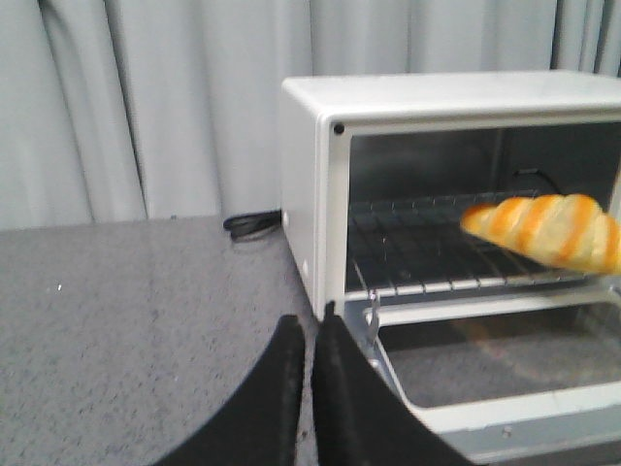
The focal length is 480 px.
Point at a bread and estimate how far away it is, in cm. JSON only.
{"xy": [566, 232], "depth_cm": 38.1}
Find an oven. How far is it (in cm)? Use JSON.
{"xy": [497, 345], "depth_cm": 42.3}
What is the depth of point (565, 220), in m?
0.386
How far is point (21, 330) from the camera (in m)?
0.454
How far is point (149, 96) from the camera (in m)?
0.634
